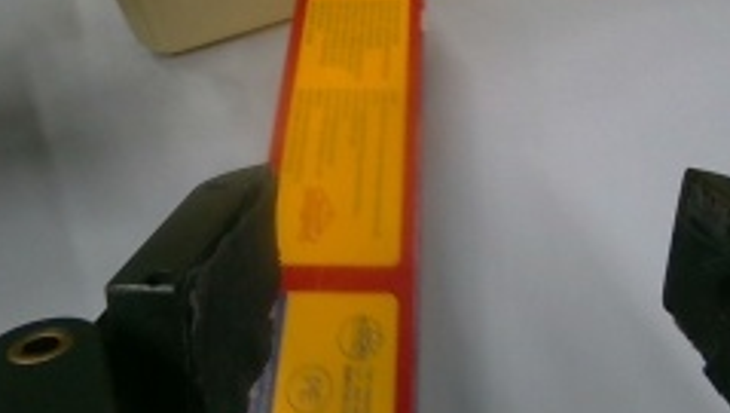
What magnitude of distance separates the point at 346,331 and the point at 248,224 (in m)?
0.109

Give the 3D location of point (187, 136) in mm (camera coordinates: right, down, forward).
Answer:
(-78, -32, 300)

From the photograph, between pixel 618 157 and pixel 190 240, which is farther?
pixel 618 157

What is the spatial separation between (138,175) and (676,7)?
27.4 cm

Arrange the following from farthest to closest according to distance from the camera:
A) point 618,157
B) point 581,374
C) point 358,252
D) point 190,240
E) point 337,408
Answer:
point 618,157 → point 581,374 → point 358,252 → point 337,408 → point 190,240

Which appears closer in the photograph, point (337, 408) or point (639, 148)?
point (337, 408)

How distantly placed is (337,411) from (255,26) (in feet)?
0.681

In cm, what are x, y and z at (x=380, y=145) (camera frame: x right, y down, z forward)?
(0.6, -2.1, 22.4)

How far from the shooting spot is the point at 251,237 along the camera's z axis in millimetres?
88

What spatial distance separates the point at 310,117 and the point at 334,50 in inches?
1.29

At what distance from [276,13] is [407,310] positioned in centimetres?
18.8

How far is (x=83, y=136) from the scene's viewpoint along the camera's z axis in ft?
0.995

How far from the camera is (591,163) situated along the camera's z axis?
282 mm

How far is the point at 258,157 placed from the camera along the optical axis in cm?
29.2

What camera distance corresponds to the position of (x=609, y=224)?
0.265 metres

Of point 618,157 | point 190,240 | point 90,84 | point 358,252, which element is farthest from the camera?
point 90,84

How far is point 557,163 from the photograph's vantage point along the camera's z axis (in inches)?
11.12

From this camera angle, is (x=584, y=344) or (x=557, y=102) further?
(x=557, y=102)

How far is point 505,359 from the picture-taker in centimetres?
24.0

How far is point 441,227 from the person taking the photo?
10.59 inches

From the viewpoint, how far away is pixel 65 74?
1.059 ft

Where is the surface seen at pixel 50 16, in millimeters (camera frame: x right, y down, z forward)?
(-159, -97, 344)

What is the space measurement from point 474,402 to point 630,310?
70 millimetres
